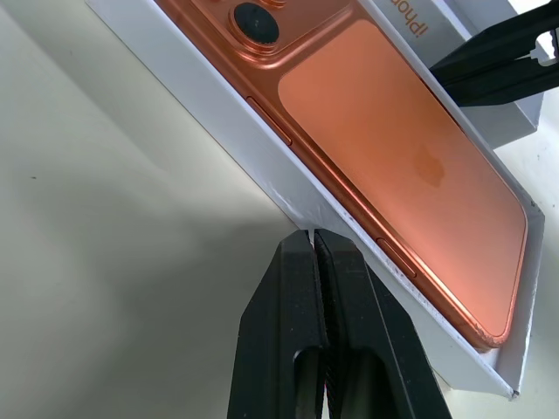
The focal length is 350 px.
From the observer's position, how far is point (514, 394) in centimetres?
9.7

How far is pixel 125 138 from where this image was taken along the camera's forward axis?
0.095m

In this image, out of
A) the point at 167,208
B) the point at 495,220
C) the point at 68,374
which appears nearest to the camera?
the point at 68,374

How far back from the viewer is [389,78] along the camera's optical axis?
0.124 metres

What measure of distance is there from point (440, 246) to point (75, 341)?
0.330 feet

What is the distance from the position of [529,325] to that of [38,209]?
146mm

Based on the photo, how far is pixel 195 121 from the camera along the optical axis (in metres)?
0.107

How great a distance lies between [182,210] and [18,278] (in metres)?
0.040

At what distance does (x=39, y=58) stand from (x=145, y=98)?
0.090 feet

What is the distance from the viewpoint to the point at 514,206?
138 mm

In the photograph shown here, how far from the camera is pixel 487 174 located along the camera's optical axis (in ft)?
0.444

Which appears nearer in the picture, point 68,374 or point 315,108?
point 68,374

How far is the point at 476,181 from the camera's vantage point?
130 mm

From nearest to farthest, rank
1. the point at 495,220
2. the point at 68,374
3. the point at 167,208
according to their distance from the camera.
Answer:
the point at 68,374 → the point at 167,208 → the point at 495,220

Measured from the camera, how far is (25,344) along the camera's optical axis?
71 millimetres

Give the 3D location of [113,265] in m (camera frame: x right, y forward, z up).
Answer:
(-0.040, 0.083, -0.013)

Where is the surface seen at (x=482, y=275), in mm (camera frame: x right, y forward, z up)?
(66, 110, -21)

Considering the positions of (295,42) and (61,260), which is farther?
(295,42)

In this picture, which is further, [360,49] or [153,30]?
[360,49]

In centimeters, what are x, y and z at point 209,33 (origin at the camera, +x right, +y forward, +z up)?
(-1.9, 9.0, 4.7)

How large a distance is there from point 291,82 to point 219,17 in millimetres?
26

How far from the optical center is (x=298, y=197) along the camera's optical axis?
0.101 m
